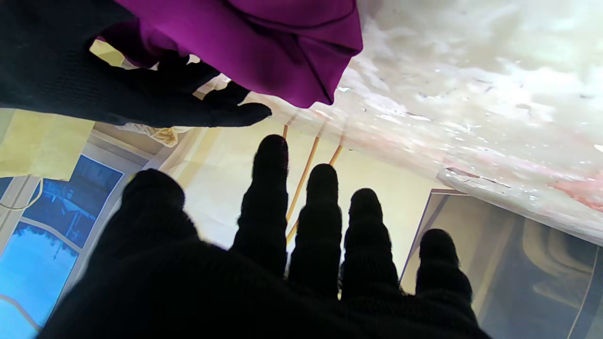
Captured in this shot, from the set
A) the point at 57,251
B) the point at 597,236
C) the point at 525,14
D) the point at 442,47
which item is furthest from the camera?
the point at 57,251

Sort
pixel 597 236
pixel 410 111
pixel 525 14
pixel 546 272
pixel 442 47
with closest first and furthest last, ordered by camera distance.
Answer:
pixel 525 14 → pixel 442 47 → pixel 410 111 → pixel 597 236 → pixel 546 272

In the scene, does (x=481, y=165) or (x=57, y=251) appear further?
(x=57, y=251)

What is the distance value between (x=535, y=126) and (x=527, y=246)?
50.8cm

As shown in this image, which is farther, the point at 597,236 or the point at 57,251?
the point at 57,251

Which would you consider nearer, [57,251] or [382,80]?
[382,80]

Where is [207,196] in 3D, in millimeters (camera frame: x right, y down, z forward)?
(-266, 84, 706)

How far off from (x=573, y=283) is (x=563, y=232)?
0.319ft

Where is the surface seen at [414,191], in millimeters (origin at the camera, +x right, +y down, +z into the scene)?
(252, 58, 586)

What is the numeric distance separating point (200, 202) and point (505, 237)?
0.721 meters

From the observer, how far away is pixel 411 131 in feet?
0.917

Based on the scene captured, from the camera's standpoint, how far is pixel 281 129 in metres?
0.714

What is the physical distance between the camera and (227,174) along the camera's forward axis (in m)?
0.724

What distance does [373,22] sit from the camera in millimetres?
129

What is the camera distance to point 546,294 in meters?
0.498

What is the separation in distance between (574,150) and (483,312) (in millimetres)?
514

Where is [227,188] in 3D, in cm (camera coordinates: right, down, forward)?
(-21.0, 6.1, 71.2)

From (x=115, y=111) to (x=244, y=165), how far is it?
0.555 m

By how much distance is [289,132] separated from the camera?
2.326 feet

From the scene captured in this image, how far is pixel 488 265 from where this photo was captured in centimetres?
53.2

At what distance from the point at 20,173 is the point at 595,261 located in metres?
1.015

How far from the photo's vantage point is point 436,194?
57.0cm

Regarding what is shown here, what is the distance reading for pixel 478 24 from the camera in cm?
10.2
